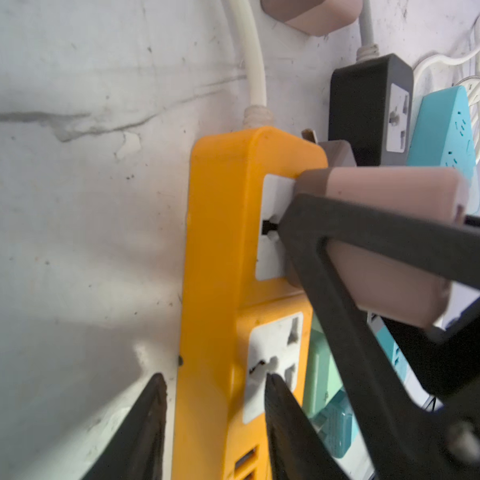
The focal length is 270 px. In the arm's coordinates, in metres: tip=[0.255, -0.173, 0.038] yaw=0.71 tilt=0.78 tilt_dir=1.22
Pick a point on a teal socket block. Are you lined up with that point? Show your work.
Teal socket block: at (443, 139)
Where the gripper would land, going straight down: (217, 392)
Gap right in the picture ≈ 0.281 m
Gap up in the picture ≈ 0.117 m
Picture right, in the arm's axes = (cos(yaw), sin(yaw)) = (cos(0.71), sin(0.71)) = (0.758, 0.652)
Picture up, in the arm's axes = (-sin(yaw), cos(yaw)) = (-0.652, 0.758)
Move = gap right × picture right + gap up × picture up = 0.281 × (0.758, 0.652) + 0.117 × (-0.652, 0.758) = (0.137, 0.272) m
Target = tip + move = (0.255, -0.173) + (0.137, 0.272) = (0.392, 0.099) m
Length of the move = √(0.137² + 0.272²) = 0.305 m
Lined up (within 0.02 m)? 0.305 ≥ 0.02, so no
